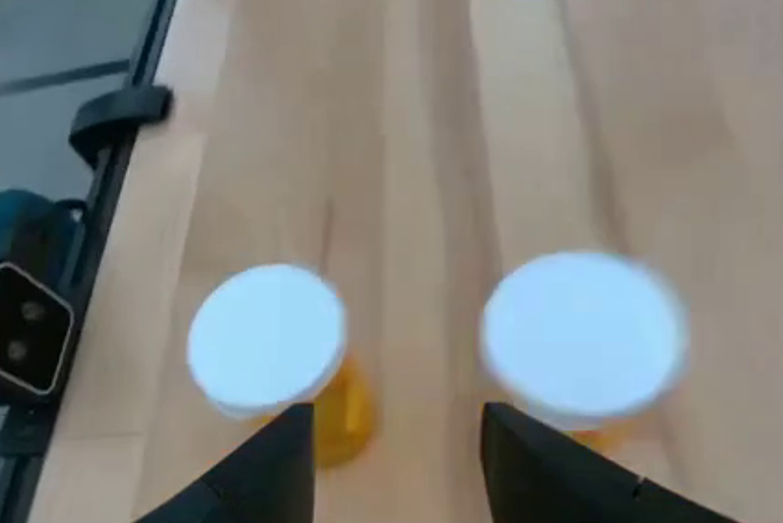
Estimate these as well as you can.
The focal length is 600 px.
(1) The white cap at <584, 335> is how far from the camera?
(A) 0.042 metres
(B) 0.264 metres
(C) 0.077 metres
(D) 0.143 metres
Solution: (D) 0.143 metres
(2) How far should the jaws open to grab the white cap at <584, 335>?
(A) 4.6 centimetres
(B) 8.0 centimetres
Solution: (A) 4.6 centimetres
